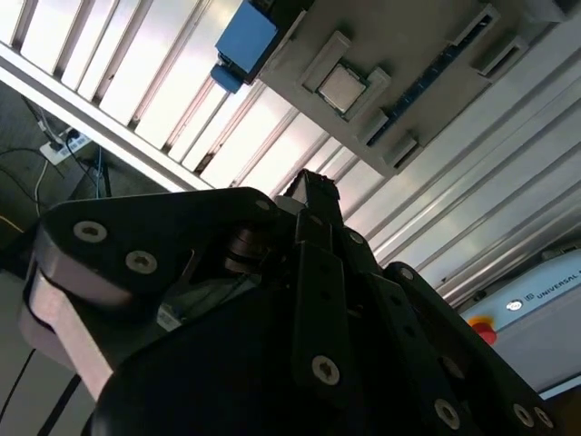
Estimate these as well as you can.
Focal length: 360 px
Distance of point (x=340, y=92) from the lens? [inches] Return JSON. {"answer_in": 12.7}
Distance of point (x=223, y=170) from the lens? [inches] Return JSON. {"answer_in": 15.3}
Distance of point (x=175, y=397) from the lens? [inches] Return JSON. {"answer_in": 2.2}
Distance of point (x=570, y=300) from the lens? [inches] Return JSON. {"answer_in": 16.2}
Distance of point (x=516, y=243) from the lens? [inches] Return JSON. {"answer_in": 16.5}
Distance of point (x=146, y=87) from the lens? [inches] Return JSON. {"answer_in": 13.7}
